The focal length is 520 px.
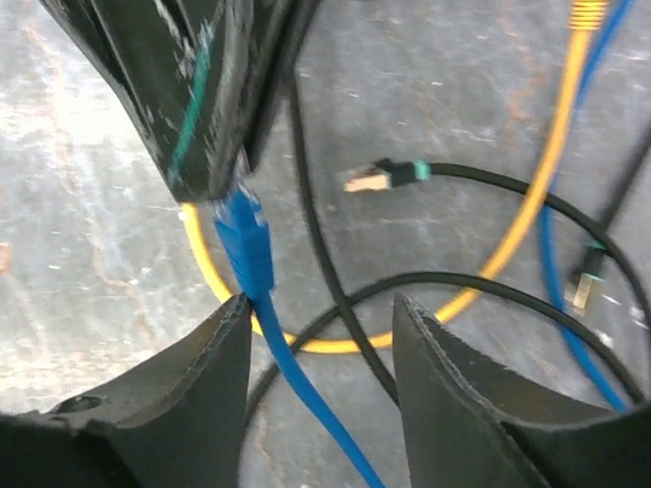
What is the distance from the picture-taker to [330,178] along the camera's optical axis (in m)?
0.269

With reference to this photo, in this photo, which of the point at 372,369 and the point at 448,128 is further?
the point at 448,128

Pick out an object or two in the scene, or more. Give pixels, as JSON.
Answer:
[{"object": "blue cable", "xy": [329, 419]}]

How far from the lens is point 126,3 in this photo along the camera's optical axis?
0.097 m

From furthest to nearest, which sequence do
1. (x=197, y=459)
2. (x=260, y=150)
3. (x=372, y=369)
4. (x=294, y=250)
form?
(x=294, y=250) > (x=372, y=369) > (x=260, y=150) > (x=197, y=459)

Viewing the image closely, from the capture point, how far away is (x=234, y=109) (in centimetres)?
10.2

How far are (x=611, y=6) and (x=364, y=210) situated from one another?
0.607 feet

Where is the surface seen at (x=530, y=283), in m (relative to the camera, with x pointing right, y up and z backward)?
(0.110, -0.021, -0.279)

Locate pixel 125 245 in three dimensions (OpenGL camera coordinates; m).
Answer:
(-0.099, -0.001, -0.256)

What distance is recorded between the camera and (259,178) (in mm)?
265

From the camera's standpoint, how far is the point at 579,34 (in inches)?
9.23

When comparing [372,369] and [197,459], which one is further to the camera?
[372,369]

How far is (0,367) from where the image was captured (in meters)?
0.247

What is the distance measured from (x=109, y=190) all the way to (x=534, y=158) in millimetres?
223

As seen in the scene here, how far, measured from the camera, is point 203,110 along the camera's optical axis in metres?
0.104

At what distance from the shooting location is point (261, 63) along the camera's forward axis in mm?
100

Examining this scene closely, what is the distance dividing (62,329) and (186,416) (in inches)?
8.04

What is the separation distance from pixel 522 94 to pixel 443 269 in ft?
0.347
